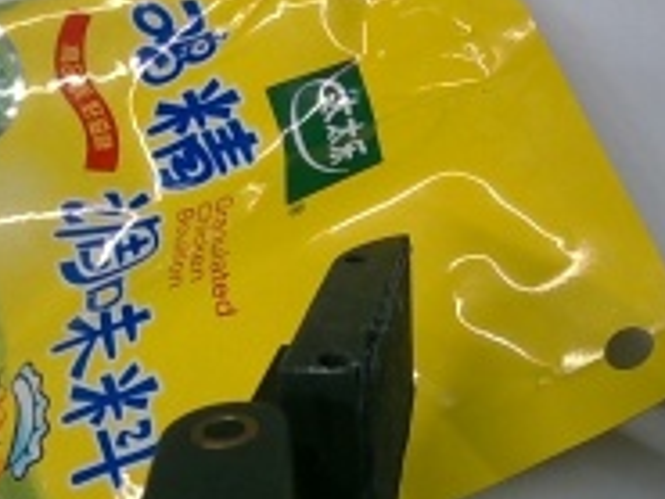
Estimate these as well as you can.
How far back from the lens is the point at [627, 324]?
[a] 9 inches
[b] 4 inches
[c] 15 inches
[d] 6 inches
b
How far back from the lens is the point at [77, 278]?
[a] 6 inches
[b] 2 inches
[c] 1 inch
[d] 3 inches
a
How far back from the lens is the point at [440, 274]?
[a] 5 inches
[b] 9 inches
a
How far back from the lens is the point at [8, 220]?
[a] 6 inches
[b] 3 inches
a
